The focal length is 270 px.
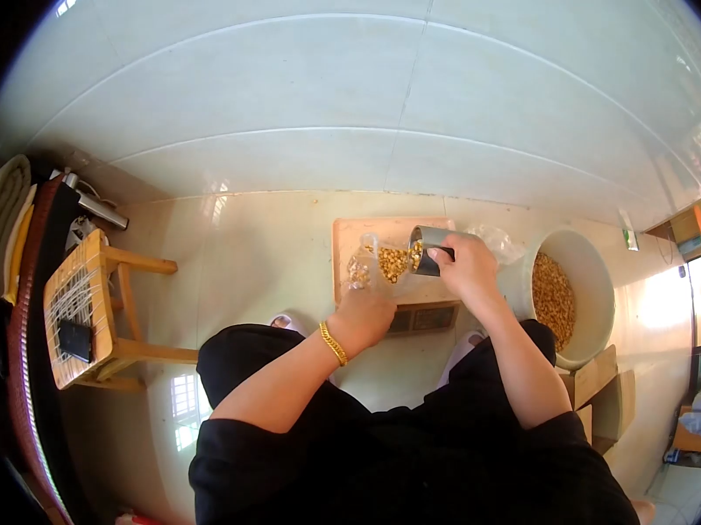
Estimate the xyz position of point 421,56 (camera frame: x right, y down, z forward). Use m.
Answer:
(0.120, -0.377, 0.373)

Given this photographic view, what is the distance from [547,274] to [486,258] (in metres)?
0.446

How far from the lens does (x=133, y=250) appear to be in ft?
2.647

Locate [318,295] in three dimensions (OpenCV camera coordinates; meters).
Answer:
(-0.092, 0.096, 0.780)

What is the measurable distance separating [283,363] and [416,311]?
1.534ft

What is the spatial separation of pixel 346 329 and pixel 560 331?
2.039ft

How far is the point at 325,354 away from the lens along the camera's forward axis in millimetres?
290

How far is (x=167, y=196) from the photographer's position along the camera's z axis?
81.1cm

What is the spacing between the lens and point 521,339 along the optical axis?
289 millimetres

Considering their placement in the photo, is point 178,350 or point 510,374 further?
point 178,350

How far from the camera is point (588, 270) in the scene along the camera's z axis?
20.24 inches

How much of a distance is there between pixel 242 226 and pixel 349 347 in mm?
661

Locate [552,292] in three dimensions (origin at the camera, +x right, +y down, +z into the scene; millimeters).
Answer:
(562, 82, 601)

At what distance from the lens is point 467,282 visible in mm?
324

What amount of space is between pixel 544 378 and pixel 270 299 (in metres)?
0.703

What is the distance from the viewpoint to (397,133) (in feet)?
1.927

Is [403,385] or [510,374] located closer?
[510,374]

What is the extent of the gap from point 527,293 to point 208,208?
94.6cm

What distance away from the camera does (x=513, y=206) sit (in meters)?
0.875

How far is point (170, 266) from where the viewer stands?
2.367 ft
